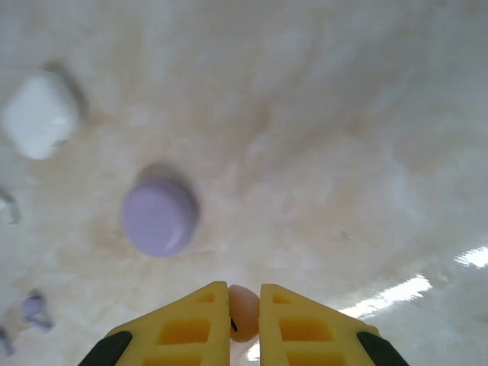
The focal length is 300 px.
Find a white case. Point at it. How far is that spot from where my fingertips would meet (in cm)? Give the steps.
Where the fingertips would meet: at (246, 299), depth ~ 9.3 cm
White case: at (40, 114), depth ~ 19.6 cm
Forward = object depth - fingertip depth = 19.6 - 9.3 = 10.3 cm
Right of the fingertips ~ -13.5 cm
Down from the fingertips ~ -8.2 cm
Total distance = sqrt(forward**2 + right**2 + down**2) = sqrt(10.3**2 + (-13.5)**2 + (-8.2)**2) = 18.9 cm
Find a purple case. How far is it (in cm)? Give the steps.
Location: (158, 217)
Edges: (142, 251), (177, 180)
Apparent span = sqrt((177 - 142)**2 + (251 - 180)**2) = 79 px
Physical span ~ 4.9 cm
Depth = focal length * physical span / apparent span = 300 * 4.9 / 79 = 18.6 cm
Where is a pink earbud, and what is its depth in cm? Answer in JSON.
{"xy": [244, 314], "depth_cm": 8.5}
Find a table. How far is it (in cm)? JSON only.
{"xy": [343, 114], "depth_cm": 15.4}
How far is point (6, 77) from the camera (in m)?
0.23
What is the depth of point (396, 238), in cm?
15.5
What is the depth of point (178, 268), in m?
0.20
